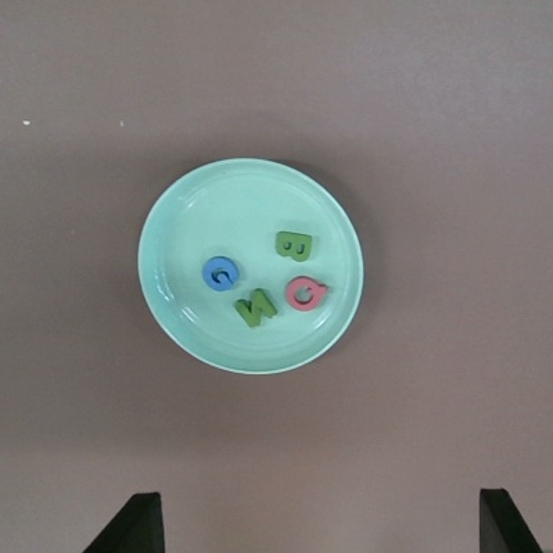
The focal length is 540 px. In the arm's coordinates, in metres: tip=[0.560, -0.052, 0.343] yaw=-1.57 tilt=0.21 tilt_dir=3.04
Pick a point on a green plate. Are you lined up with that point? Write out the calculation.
Green plate: at (234, 233)
Spot straight below the gripper: (347, 250)
Gap right in the image ≈ -0.101 m
Gap up in the image ≈ 0.016 m
Image right, in the arm's axes = (cos(yaw), sin(yaw)) = (cos(-1.57), sin(-1.57)) = (0.001, -1.000)
Image up, in the arm's axes = (-sin(yaw), cos(yaw)) = (1.000, 0.001)
Move = gap right × image right + gap up × image up = -0.101 × (0.001, -1.000) + 0.016 × (1.000, 0.001) = (0.016, 0.101) m
Goal = tip + move = (0.560, -0.052) + (0.016, 0.101) = (0.576, 0.049) m
Distance to move = √(0.016² + 0.101²) = 0.102 m
Lined up (within 0.02 m)? 0.102 ≥ 0.02, so no
